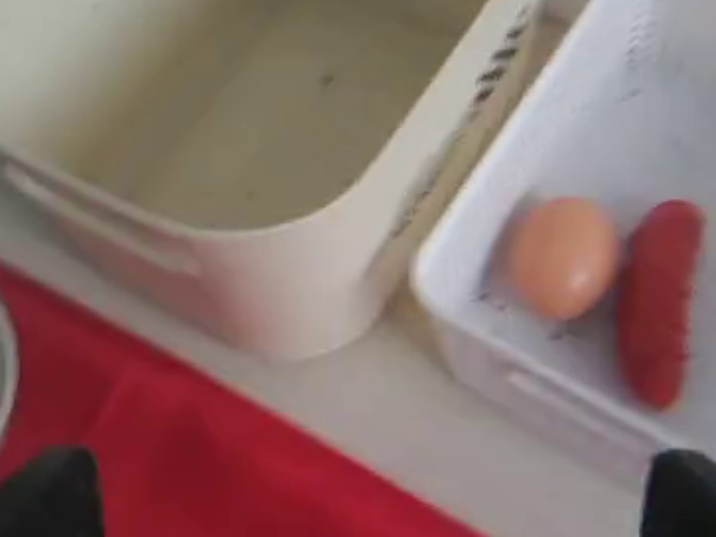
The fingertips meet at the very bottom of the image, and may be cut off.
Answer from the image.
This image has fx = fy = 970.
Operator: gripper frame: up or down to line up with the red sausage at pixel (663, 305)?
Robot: down
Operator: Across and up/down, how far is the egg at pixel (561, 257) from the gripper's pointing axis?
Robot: 8.0 centimetres right, 6.8 centimetres down
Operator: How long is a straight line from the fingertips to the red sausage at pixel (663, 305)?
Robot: 30.0 centimetres
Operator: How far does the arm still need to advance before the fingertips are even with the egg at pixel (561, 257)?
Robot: 26.8 centimetres
